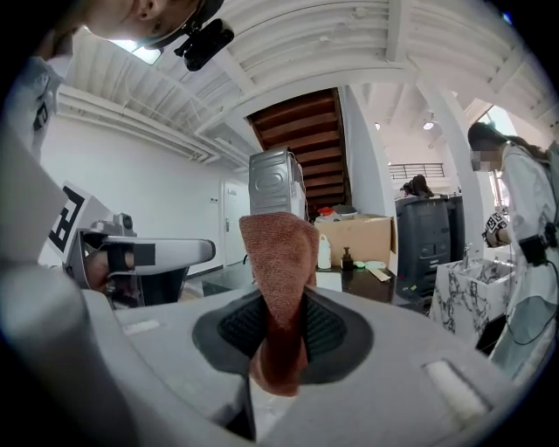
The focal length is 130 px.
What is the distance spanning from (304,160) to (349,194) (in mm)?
1264

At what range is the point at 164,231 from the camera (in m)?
1.699

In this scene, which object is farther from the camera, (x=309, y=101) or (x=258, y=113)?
(x=258, y=113)

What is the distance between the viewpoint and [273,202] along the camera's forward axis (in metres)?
1.343

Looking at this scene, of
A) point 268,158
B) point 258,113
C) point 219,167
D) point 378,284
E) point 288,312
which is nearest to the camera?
point 288,312

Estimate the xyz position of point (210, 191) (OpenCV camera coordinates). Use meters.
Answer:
(-1.550, -0.598, 2.606)

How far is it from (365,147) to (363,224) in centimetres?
95.6

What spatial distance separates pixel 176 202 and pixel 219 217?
99.6 cm

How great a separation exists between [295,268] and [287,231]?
0.027m

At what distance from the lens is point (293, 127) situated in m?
1.753

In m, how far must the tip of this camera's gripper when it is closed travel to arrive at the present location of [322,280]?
0.635

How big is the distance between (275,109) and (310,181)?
1466 mm

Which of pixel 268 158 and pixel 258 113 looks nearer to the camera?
pixel 268 158

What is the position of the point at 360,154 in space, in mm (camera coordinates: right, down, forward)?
(985, -833, 1441)

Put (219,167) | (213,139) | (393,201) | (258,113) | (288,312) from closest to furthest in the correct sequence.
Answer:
(288,312) → (393,201) → (258,113) → (213,139) → (219,167)

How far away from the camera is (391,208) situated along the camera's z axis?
35.30 inches

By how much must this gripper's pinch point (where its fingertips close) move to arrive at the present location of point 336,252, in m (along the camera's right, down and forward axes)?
(0.378, 0.178, 0.753)

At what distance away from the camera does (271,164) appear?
1.368 m

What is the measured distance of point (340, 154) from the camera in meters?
1.956

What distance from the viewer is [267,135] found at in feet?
6.281

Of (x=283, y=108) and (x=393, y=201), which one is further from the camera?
(x=283, y=108)

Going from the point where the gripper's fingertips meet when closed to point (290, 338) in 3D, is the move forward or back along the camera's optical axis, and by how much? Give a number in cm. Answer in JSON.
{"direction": "back", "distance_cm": 2.2}

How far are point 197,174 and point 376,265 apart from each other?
120.41 inches

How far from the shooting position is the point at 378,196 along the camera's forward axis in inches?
40.94

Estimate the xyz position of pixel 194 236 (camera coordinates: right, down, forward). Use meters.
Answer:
(-1.658, 0.315, 2.191)

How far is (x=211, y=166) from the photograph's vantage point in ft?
8.593

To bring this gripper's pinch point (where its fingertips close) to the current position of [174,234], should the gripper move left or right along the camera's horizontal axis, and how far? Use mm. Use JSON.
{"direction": "left", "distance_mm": 1819}
